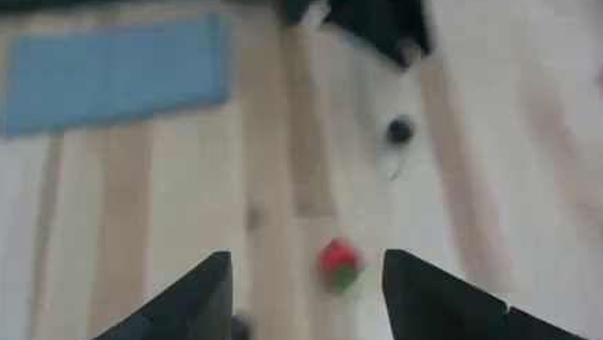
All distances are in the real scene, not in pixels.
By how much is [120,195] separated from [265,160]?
0.449ft

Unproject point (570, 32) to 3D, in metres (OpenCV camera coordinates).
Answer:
(0.274, -0.140, 0.489)

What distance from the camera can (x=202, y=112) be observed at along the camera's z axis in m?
0.44

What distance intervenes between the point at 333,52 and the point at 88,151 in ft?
0.87

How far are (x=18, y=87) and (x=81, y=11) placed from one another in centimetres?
11.7

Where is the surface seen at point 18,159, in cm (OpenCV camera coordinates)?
(-27.5, -1.0, 41.8)

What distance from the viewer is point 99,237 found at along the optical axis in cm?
38.3

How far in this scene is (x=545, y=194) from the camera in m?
0.41

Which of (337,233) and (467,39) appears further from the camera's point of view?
(467,39)

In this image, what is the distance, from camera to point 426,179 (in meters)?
0.41

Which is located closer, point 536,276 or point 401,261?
point 401,261

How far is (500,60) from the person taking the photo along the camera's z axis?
47.3cm

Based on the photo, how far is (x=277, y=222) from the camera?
39.2 centimetres

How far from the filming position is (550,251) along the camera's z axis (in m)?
0.38

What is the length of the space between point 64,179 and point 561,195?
1.467ft

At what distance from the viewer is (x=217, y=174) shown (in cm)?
41.3

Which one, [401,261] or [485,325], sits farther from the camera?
[401,261]

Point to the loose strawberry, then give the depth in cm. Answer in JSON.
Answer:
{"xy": [339, 264], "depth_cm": 34.6}
